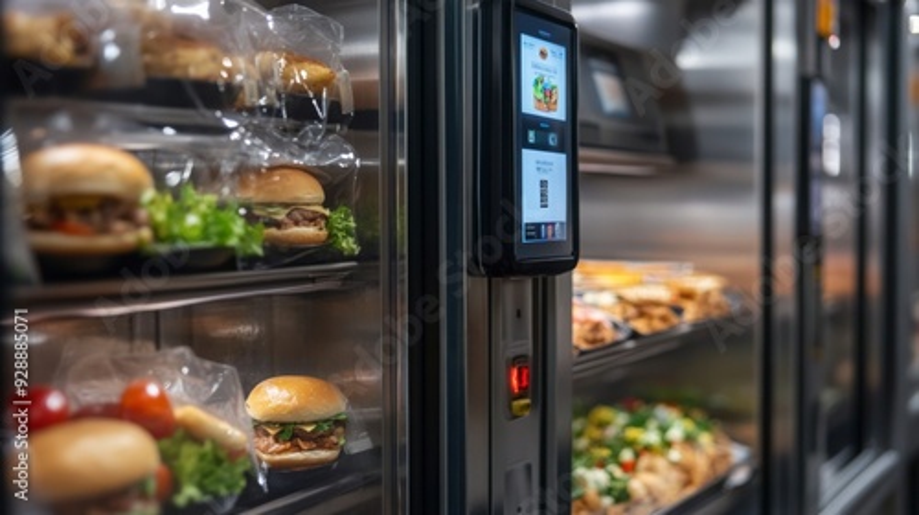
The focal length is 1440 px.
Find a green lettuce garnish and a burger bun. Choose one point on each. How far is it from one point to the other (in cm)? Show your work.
Green lettuce garnish: at (201, 221), depth ~ 128.1 cm
Burger bun: at (89, 458), depth ~ 118.4 cm
Offset in the image plane ~ 21.0 cm
Depth offset = 128.1 - 118.4 = 9.7 cm
Straight-line distance = sqrt(offset in the image plane**2 + depth offset**2) = sqrt(21.0**2 + 9.7**2) = 23.1 cm
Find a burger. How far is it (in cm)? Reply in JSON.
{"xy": [85, 199], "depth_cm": 118.4}
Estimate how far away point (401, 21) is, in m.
1.448
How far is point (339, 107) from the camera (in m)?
1.489
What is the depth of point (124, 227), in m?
1.209
